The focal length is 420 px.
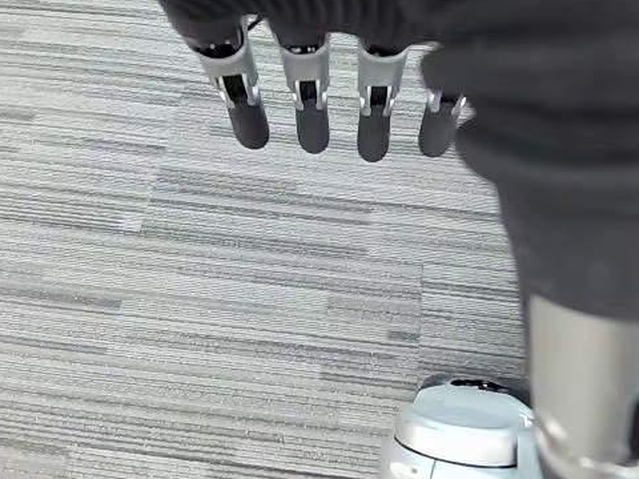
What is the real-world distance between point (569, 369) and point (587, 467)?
23mm

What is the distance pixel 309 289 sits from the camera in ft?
1.76

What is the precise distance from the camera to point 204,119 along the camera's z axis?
2.071 ft

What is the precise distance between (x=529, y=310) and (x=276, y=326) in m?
0.47

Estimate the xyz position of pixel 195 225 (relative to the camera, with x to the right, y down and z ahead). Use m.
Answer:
(-0.169, -0.019, 0.572)

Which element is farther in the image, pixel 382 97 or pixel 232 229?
pixel 232 229

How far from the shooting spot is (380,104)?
16.3 centimetres

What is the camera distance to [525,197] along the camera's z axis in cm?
6.0

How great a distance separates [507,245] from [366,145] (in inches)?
16.85

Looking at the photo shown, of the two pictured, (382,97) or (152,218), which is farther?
(152,218)

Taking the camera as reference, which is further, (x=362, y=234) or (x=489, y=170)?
(x=362, y=234)

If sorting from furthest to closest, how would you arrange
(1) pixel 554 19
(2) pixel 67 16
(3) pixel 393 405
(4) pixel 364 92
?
(2) pixel 67 16
(3) pixel 393 405
(4) pixel 364 92
(1) pixel 554 19

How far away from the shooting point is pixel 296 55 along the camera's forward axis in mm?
147

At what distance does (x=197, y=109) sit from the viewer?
637 mm

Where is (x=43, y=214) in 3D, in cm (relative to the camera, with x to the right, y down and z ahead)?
(-37.9, -3.4, 58.5)

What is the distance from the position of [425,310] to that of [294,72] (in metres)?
0.42

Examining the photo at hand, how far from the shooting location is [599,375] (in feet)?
0.22

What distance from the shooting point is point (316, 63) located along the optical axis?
0.15 meters

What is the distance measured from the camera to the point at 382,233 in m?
0.56

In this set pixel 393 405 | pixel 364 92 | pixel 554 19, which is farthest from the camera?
pixel 393 405

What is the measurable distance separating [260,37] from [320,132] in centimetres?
56.6

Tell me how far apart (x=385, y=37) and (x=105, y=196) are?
0.59m

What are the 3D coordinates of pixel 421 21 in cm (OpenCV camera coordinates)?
(1.6, -3.4, 6.6)
